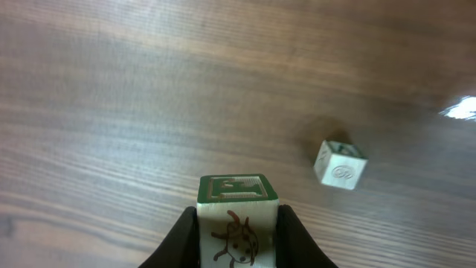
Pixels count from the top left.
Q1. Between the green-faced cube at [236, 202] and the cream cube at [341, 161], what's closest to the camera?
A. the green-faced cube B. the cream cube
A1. A

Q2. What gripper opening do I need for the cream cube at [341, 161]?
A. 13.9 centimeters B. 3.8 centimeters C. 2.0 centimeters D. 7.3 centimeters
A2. B

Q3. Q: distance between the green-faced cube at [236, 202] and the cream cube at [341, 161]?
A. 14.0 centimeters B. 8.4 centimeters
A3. A

